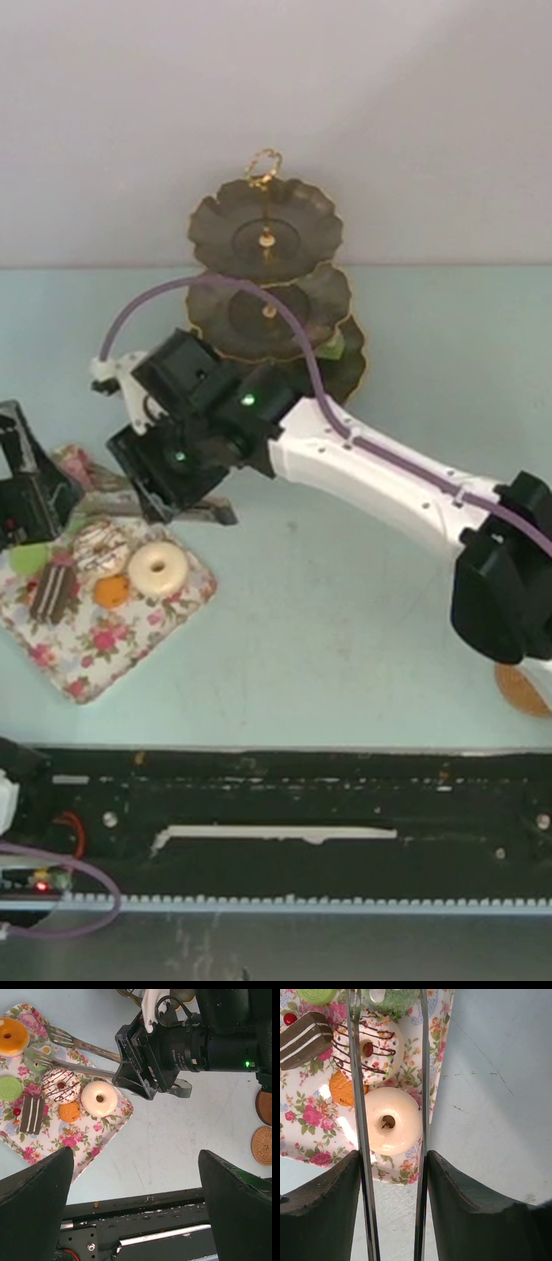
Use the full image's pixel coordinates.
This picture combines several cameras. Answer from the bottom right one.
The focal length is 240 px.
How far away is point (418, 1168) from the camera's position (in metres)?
0.262

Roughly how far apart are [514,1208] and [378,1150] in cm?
20.8

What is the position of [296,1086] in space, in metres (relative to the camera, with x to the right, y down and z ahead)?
(-0.140, -0.046, 0.274)

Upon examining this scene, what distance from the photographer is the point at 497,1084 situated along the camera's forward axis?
24.6cm

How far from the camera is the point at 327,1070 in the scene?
26.4 centimetres

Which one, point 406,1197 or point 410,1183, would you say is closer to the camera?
point 410,1183

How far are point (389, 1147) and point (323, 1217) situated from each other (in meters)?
0.169

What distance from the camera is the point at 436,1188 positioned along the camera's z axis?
11.1cm

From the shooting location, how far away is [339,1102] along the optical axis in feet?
0.868

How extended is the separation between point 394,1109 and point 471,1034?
104 millimetres

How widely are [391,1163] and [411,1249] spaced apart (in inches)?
4.61

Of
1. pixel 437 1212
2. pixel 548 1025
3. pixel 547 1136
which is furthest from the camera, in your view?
pixel 547 1136

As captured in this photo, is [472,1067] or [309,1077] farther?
[309,1077]

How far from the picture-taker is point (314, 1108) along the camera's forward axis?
27.7 cm

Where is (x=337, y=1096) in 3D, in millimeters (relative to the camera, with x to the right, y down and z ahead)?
(-87, -31, 262)

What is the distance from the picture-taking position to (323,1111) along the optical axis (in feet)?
0.907

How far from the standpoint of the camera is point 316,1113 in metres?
0.278
